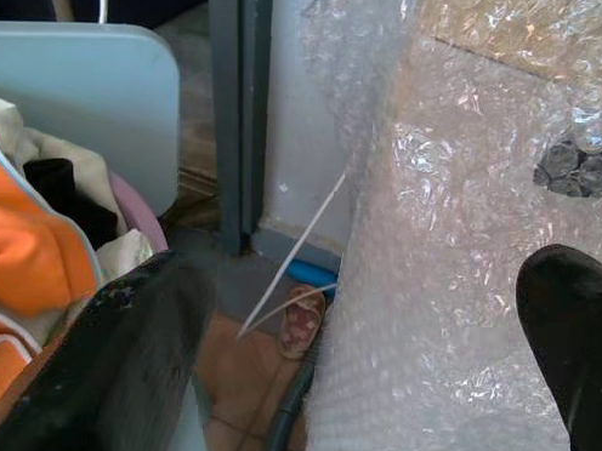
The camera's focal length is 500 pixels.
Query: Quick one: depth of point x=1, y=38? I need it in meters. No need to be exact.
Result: About 0.39 meters from the camera.
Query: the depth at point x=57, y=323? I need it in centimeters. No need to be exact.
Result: It's about 27 centimeters away.
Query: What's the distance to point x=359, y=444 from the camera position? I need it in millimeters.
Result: It's about 286 millimeters away.
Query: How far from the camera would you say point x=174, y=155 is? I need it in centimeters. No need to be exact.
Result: 49 centimeters.
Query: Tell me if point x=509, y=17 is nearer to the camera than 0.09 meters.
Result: no
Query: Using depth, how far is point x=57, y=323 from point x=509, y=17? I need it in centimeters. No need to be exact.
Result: Looks like 26 centimeters.
